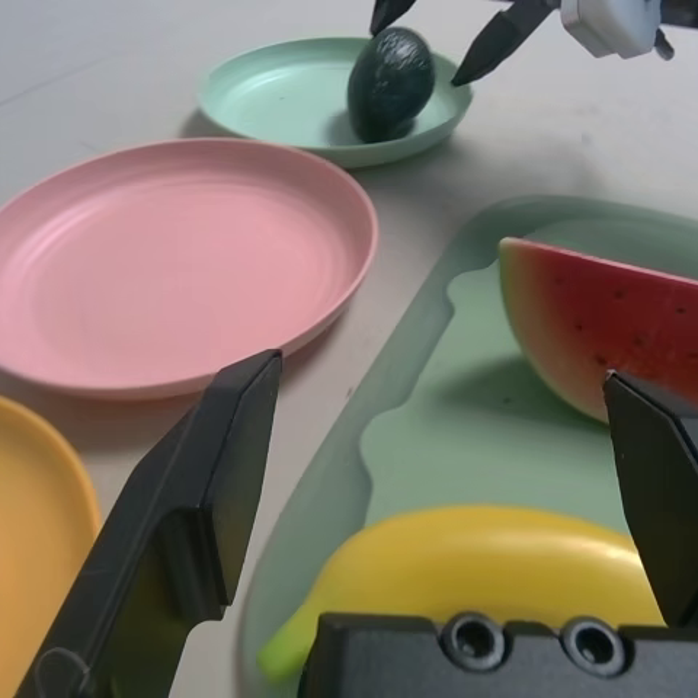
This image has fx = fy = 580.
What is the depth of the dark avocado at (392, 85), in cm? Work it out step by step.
Real size ≈ 6.0 cm
Edges: (349, 85), (434, 85)
Size in the image = 434 - 349 = 85 px
Depth = focal length × real size / size in the image = 580 × 6.0 / 85 = 40.9 cm
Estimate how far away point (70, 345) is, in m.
0.256
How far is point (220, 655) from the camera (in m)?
0.174
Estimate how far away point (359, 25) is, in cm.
57.6
